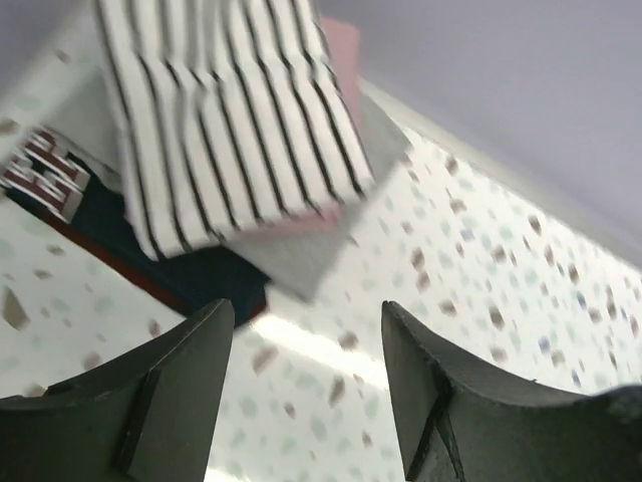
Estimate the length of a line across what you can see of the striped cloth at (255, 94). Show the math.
Real span ≈ 16.4 cm
Edge pixels: (120, 132), (333, 73)
Apparent span = sqrt((333 - 120)^2 + (132 - 73)^2) = 221 px
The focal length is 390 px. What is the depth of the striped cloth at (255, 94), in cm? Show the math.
Distance from the camera = focal length * real span / apparent span = 390 * 16.4 / 221 = 28.9 cm
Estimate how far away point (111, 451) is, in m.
0.064
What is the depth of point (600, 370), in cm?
45.7
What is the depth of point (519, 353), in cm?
42.5
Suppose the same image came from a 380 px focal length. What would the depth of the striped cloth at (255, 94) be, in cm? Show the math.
Distance from the camera = focal length * real span / apparent span = 380 * 16.4 / 221 = 28.2 cm
